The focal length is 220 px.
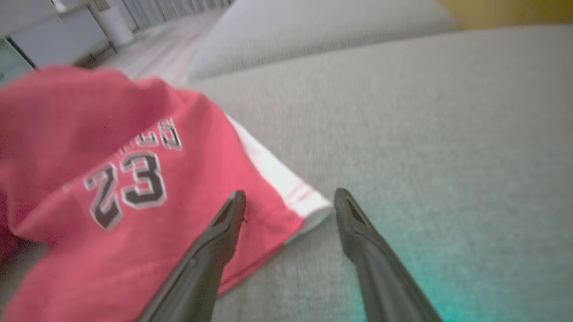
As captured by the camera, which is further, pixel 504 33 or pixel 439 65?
pixel 504 33

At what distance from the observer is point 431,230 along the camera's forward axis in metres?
0.093

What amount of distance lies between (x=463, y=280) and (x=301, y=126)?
0.394 ft

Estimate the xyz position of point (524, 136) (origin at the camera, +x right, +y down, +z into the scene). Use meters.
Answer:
(0.131, -0.023, 0.116)

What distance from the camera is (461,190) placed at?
0.102 metres

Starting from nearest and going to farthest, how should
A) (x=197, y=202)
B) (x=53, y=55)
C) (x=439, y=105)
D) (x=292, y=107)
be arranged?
(x=197, y=202) → (x=439, y=105) → (x=292, y=107) → (x=53, y=55)

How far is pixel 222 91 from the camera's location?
0.223 meters

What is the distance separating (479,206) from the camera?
9.6 cm

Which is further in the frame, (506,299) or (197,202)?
(197,202)

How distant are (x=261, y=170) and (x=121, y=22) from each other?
341.1cm

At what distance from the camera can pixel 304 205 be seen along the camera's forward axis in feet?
0.339

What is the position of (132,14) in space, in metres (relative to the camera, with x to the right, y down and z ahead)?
(-2.109, -2.262, 2.899)

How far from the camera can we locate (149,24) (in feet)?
9.844

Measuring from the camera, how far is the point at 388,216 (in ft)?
0.329

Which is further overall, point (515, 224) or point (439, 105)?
point (439, 105)

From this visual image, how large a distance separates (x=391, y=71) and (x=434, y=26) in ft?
1.019

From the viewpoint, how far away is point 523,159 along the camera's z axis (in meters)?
0.107

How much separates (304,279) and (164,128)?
0.120 metres

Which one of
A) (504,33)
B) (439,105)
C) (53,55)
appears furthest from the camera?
(53,55)

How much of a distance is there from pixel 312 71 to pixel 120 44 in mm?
3290

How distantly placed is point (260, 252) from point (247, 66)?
15.67 inches

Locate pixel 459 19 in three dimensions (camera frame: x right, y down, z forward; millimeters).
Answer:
(325, -301, 398)

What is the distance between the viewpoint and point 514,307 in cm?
7.2
